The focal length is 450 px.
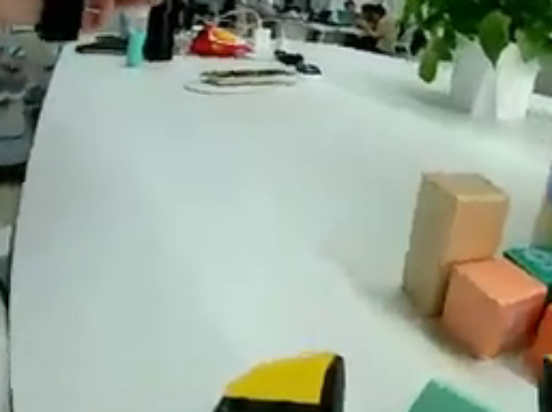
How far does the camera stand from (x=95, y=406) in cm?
14.0

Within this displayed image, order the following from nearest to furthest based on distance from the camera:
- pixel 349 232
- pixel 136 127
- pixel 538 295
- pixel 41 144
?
pixel 538 295
pixel 349 232
pixel 41 144
pixel 136 127

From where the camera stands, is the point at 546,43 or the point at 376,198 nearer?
the point at 376,198

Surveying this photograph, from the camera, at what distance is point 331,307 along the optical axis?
0.203 meters

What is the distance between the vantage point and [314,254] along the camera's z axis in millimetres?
247

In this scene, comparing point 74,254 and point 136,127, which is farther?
point 136,127

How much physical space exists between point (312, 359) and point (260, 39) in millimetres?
1331

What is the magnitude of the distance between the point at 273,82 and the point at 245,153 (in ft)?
1.177

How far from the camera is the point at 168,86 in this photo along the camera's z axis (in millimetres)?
655

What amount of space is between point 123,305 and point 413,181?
25.7 centimetres

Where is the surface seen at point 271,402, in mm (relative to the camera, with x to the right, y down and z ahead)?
(-3, 42, 91)

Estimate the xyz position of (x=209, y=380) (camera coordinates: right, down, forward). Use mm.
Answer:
(-28, 64, 158)

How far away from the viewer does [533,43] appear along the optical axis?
1.707 feet

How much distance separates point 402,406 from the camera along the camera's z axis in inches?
5.76

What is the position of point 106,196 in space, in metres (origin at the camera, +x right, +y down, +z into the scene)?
(-0.118, -0.004, 0.295)

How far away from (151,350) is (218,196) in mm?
152

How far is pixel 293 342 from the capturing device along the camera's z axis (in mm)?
180

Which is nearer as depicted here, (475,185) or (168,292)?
(475,185)

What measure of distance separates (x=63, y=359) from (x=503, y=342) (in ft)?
0.579

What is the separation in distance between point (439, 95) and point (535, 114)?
0.628ft

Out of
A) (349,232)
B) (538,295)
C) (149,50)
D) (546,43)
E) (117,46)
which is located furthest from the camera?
(117,46)

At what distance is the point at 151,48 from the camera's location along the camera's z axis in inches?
35.34

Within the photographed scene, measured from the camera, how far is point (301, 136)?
462mm
